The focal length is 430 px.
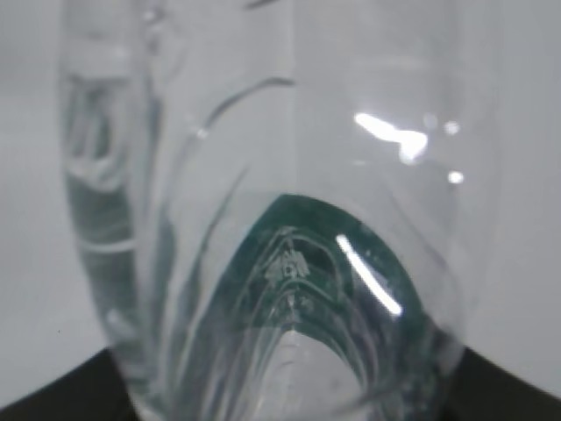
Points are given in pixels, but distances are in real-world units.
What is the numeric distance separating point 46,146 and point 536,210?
0.319 metres

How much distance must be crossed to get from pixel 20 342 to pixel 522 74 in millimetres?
358

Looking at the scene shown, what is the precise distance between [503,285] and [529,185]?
76mm

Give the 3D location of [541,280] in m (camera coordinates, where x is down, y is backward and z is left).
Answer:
(0.062, -0.315, -0.188)

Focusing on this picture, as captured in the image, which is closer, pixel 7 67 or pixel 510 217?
pixel 7 67

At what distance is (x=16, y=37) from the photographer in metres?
0.189

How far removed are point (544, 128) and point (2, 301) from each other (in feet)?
1.152

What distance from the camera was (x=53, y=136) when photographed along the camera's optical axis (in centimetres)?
22.0

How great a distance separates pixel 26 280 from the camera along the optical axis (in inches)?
8.40

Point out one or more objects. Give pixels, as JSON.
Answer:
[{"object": "green label", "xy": [306, 254]}]

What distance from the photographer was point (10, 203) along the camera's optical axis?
19.6cm

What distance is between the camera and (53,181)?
0.733ft

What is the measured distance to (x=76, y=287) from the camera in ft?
0.827

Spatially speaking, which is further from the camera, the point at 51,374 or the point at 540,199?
the point at 540,199

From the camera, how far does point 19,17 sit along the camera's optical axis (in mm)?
190

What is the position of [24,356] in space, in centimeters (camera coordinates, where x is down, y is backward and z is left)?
(8.1, -21.7, 12.9)

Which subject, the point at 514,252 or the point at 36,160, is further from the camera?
the point at 514,252

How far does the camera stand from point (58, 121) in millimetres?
222
